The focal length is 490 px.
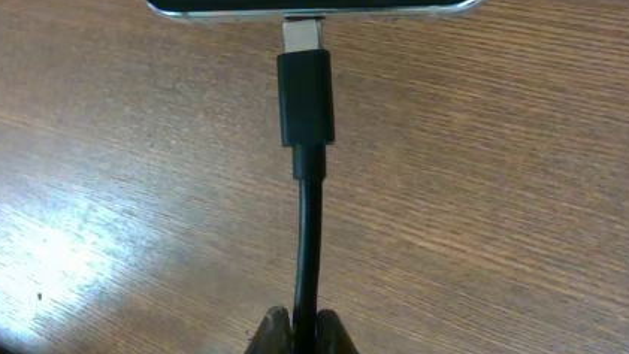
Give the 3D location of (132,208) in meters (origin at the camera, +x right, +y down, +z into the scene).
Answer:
(-0.102, 0.017, 0.270)

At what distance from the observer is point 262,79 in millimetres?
246

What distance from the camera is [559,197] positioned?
0.195 meters

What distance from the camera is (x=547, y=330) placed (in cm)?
19.5

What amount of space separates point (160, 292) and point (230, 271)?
0.045m

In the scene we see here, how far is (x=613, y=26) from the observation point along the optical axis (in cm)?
19.1

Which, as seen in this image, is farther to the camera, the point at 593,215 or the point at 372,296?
the point at 372,296

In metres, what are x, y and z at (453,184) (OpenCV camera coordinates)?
(0.060, 0.003, 0.210)

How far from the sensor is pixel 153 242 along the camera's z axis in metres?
0.264

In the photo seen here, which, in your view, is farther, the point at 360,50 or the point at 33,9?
the point at 33,9

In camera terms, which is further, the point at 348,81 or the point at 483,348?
the point at 348,81

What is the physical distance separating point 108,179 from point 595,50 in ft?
0.827

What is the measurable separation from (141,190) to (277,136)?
87 millimetres

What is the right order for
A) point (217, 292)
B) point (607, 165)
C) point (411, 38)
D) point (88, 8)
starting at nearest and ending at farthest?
1. point (607, 165)
2. point (411, 38)
3. point (217, 292)
4. point (88, 8)

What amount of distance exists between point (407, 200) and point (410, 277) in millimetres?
33

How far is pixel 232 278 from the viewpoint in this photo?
0.246 metres

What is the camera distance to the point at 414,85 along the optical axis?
0.715ft

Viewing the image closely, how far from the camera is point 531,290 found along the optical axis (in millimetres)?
197

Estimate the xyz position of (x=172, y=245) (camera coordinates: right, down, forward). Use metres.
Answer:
(-0.075, 0.036, 0.259)

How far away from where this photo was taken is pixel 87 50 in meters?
0.289

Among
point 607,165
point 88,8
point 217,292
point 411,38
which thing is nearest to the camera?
point 607,165

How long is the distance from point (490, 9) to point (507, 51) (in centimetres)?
2.0

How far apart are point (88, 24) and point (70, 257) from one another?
141mm
